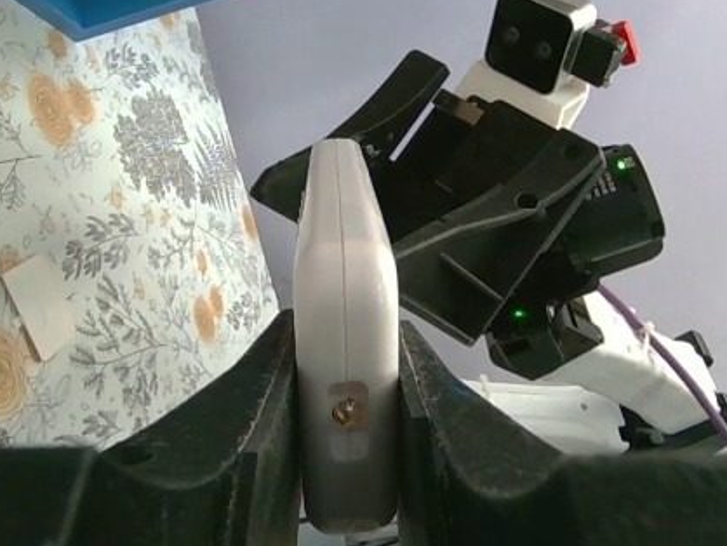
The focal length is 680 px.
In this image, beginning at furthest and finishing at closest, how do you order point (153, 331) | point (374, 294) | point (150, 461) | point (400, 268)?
point (153, 331), point (400, 268), point (374, 294), point (150, 461)

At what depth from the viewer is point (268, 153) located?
815 millimetres

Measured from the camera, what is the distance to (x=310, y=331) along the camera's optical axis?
0.107m

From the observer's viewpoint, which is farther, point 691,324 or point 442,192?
point 691,324

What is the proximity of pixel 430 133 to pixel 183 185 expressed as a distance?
314mm

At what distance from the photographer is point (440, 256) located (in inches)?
10.14

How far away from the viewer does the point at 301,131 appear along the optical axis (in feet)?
2.642

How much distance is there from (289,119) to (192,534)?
785mm

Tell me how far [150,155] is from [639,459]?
53.8 centimetres

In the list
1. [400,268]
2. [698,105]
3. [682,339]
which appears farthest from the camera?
[698,105]

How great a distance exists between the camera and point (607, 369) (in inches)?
19.12

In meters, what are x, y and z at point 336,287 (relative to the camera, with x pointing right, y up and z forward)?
(-0.004, -0.002, 0.106)

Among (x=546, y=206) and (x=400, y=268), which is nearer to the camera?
(x=400, y=268)

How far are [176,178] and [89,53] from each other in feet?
0.442

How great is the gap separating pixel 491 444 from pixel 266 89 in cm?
76.8

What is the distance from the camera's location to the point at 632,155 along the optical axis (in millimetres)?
360

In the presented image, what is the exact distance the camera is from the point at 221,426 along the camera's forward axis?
8.5 cm

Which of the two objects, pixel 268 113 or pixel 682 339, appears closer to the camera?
pixel 682 339

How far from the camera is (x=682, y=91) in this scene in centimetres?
75.9

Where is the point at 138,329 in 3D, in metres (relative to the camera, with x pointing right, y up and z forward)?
(-0.148, -0.037, 0.447)

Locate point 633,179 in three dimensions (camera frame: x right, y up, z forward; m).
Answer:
(0.141, 0.049, 0.355)

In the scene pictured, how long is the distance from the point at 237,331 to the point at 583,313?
1.070 feet

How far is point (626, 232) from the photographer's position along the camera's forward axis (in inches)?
14.30
